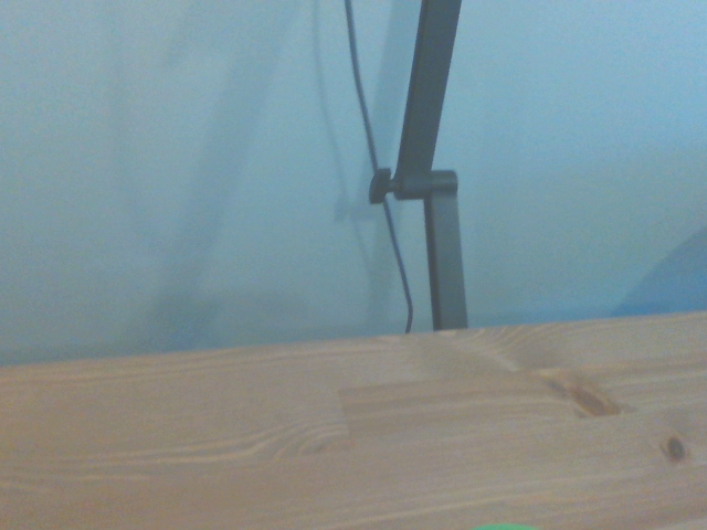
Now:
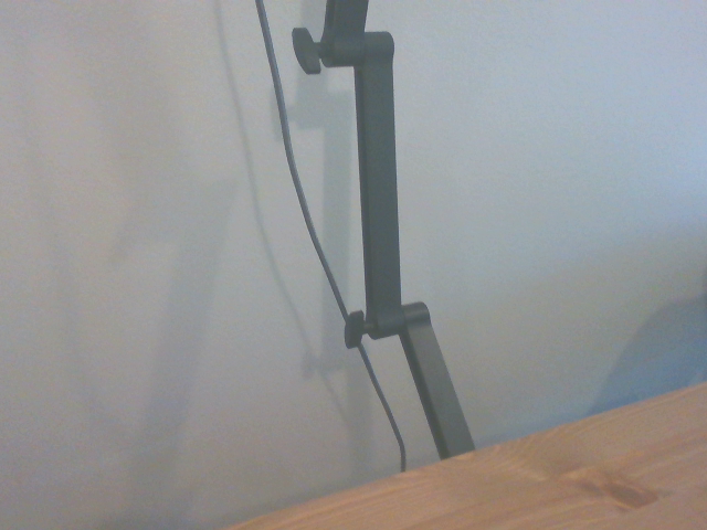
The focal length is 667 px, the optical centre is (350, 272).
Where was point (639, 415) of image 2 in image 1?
[635, 330]
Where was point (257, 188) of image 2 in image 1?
[316, 20]
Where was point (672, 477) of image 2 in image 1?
[642, 396]
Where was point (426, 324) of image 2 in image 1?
[452, 194]
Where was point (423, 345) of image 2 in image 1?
[443, 218]
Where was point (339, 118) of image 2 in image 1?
out of view
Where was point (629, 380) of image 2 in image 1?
[665, 286]
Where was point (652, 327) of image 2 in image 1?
[706, 239]
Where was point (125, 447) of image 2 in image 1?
[158, 249]
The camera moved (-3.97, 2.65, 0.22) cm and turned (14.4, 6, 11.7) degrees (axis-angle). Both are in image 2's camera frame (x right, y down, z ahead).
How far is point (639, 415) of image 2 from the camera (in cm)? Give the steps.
Same point in image 1: (635, 330)
Lens distortion: small
With the camera's turn undone = (635, 330) rotated by (-14.4, -6, -11.7) degrees = (589, 446)
Parallax in x = 589 - 639 = -50 px
Pixels from centre = 589 - 350 = 239 px
Depth = (focal length · move right - pixels from centre · move ahead) / parallax = (667 · (-3.97) - 239 · 0.22) / (-50) = (-2647.99 - 52.58) / (-50) = -2700.57 / (-50) = 54.0 cm
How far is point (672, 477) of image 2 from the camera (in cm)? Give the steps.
Same point in image 1: (642, 396)
Lens distortion: small
With the camera's turn undone = (642, 396) rotated by (-14.4, -6, -11.7) degrees = (616, 512)
Parallax in x = 616 - 672 = -56 px
Pixels from centre = 616 - 350 = 266 px
Depth = (focal length · move right - pixels from centre · move ahead) / parallax = (667 · (-3.97) - 266 · 0.22) / (-56) = (-2647.99 - 58.52) / (-56) = -2706.51 / (-56) = 48.3 cm
